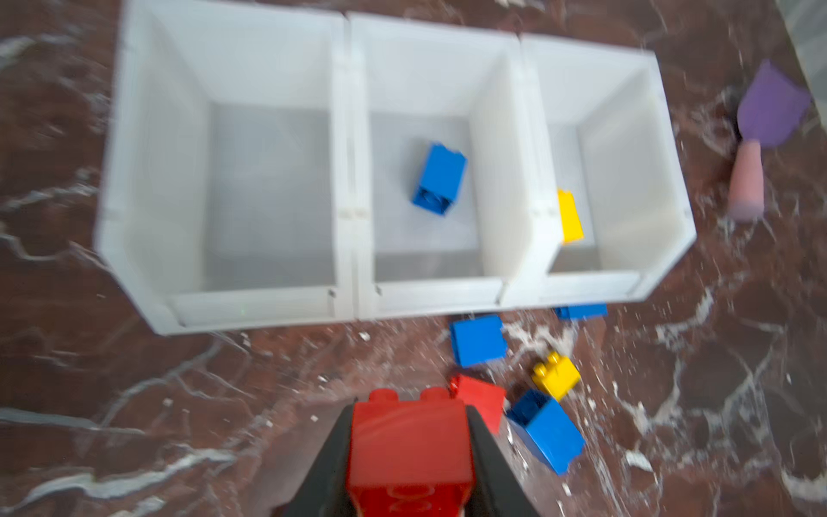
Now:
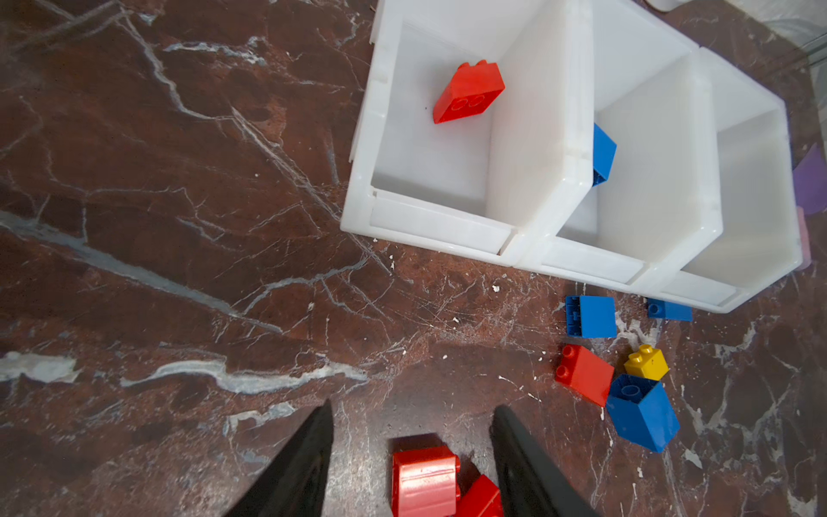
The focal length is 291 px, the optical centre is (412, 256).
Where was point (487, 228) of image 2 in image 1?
[303, 298]
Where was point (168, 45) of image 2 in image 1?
[4, 204]
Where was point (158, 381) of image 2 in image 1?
[33, 502]
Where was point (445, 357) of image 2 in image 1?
[314, 418]
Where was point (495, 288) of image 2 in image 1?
[364, 336]
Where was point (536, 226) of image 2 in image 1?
[346, 285]
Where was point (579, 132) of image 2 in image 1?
[353, 191]
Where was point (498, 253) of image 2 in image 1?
[330, 315]
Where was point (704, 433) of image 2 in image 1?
[651, 429]
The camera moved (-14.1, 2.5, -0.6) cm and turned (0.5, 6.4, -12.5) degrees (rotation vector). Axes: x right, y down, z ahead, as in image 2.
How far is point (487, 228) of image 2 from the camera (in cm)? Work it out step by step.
Same point in image 1: (303, 298)
Lens distortion: small
Corrected for the turn = (303, 298) rotated by (-0.5, -6.4, 12.5) degrees = (257, 273)
Parallax in x = 257 - 487 = -230 px
Pixels from centre = 257 - 412 = -155 px
Depth = (focal length × move right - pixels from centre × move ahead) / parallax = (291 × (-14.1) - (-155) × (-0.6)) / (-230) = (-4103.1 - 93) / (-230) = -4196.1 / (-230) = 18.2 cm
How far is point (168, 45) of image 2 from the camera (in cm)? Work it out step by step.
Same point in image 1: (4, 204)
Lens distortion: small, but non-square pixels can throw off triangulation
Estimated depth ≈ 17.6 cm
